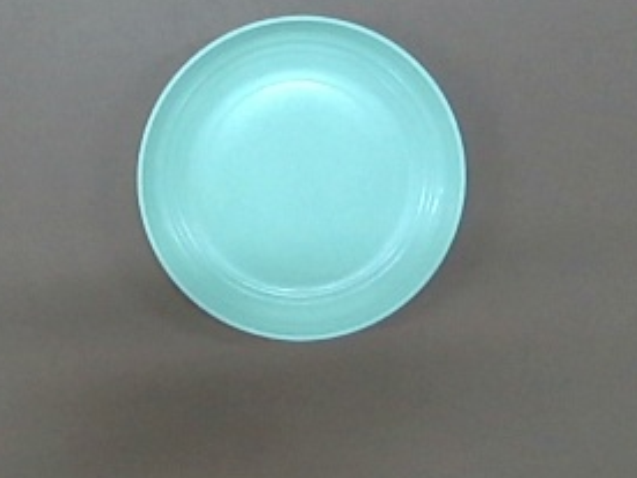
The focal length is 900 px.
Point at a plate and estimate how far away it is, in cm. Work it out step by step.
Position in the image: (301, 151)
Edge pixels: (139, 178), (465, 178)
Apparent span = 465 - 139 = 326 px
True span ≈ 19.6 cm
Depth = focal length · true span / apparent span = 900 · 19.6 / 326 = 54.1 cm
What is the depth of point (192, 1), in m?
0.55
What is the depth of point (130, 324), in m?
0.58
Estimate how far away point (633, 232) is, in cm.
56.9
